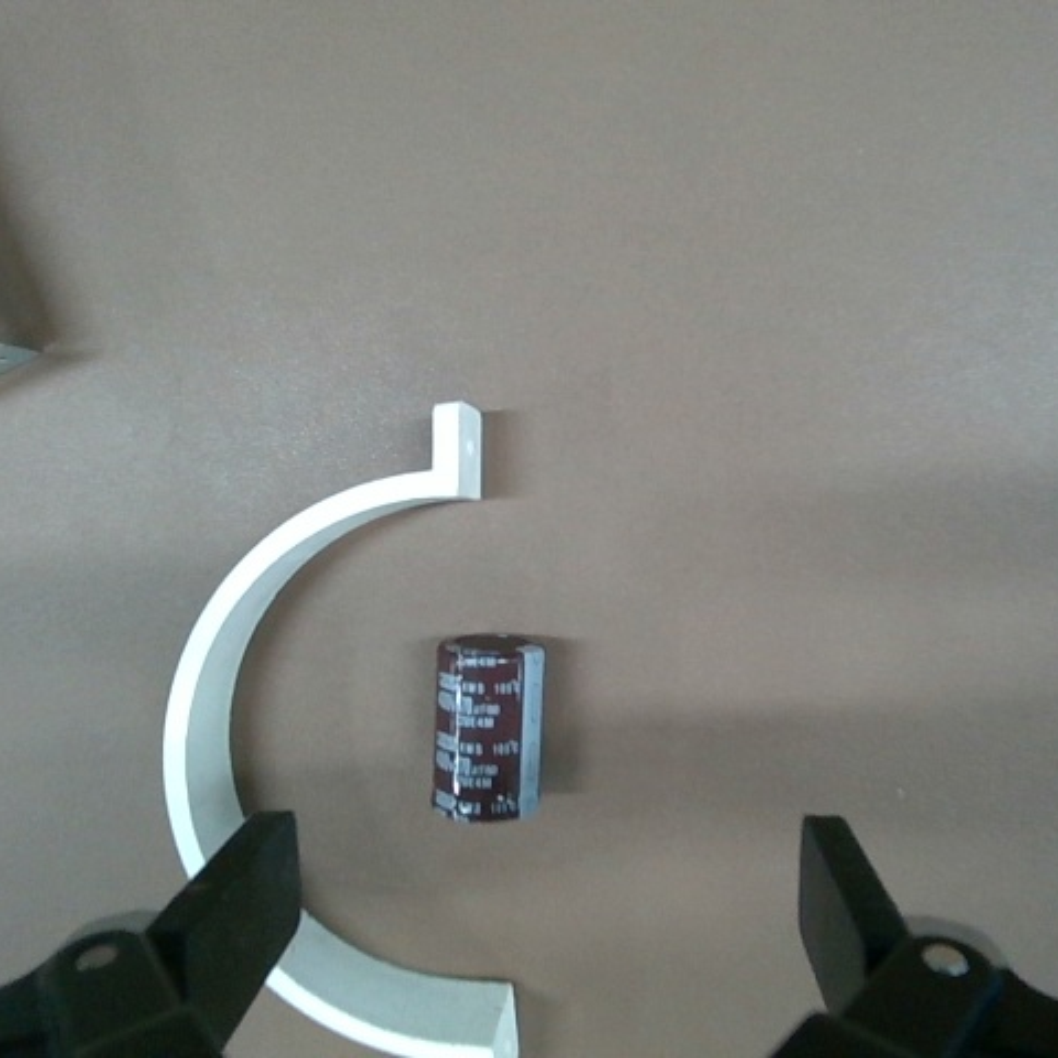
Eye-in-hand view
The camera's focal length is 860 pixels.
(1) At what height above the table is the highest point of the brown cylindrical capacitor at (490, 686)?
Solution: The top of the brown cylindrical capacitor at (490, 686) is 0.030 meters above the table.
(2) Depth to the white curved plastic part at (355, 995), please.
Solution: The camera is separated from the white curved plastic part at (355, 995) by 0.246 meters.
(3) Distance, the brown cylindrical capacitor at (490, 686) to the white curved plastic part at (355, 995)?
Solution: The estimated distance from the white curved plastic part at (355, 995) to the brown cylindrical capacitor at (490, 686) is 0.106 meters.
